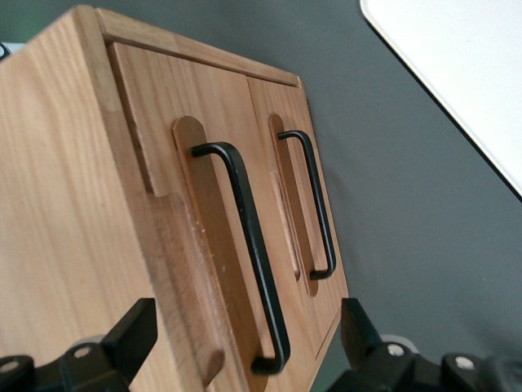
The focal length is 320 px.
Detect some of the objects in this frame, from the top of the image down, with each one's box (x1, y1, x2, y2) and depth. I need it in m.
- white board: [361, 0, 522, 196]; 0.353 m
- wooden cabinet: [0, 7, 347, 391]; 0.170 m

